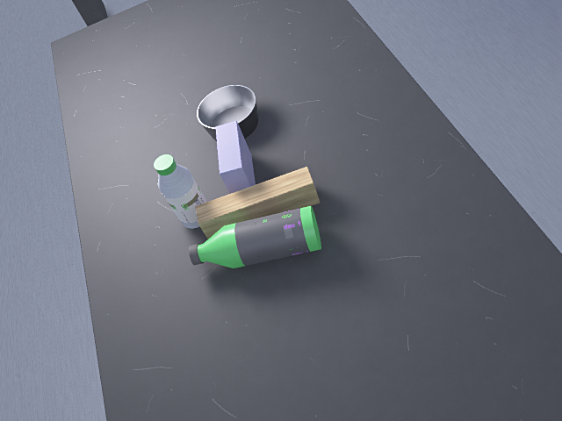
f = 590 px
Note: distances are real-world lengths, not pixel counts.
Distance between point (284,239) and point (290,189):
9 cm
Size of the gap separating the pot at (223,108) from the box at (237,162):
3 cm
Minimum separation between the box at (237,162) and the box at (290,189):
1 cm
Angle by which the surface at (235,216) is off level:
89°
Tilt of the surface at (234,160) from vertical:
90°
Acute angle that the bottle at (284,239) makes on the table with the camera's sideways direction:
5°
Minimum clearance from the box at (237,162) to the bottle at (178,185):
4 cm
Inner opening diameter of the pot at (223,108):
10 cm
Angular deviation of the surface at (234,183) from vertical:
0°
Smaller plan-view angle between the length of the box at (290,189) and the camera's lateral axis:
14°
